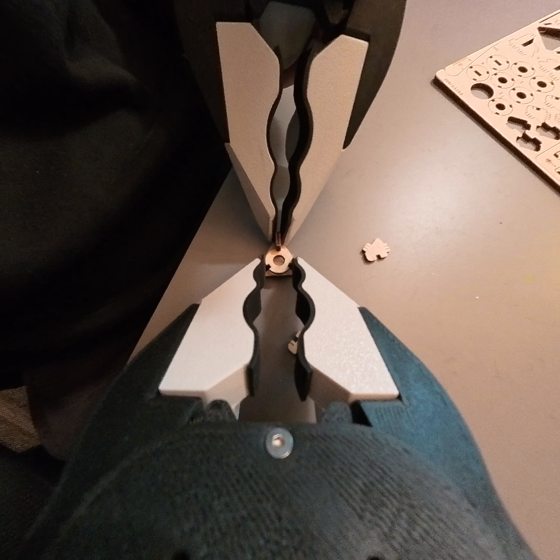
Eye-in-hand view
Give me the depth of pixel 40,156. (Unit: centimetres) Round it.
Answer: about 13 centimetres
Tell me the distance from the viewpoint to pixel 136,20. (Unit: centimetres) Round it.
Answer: about 16 centimetres
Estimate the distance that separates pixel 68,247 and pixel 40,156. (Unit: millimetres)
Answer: about 48 millimetres
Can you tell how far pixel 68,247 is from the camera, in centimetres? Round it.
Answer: about 14 centimetres
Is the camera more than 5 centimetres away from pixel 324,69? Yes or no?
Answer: yes
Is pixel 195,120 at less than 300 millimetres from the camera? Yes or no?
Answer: yes
